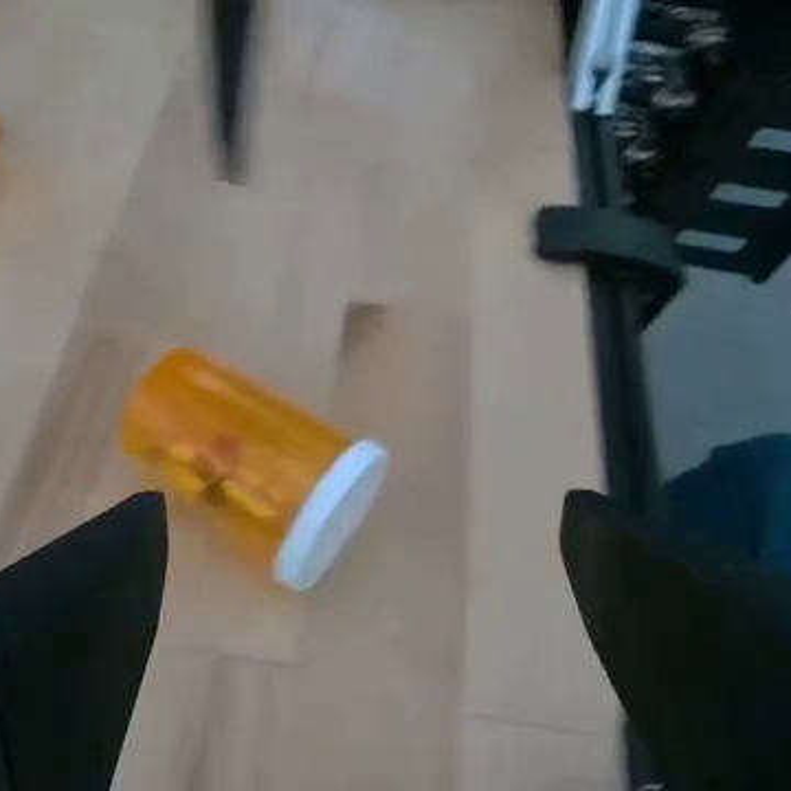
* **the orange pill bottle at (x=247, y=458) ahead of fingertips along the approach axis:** 7.4 cm
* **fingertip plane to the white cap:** 5.9 cm
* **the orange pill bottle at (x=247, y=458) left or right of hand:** left
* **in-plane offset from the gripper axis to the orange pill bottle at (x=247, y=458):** left by 2.5 cm; down by 2.2 cm
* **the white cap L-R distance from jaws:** left by 0.2 cm
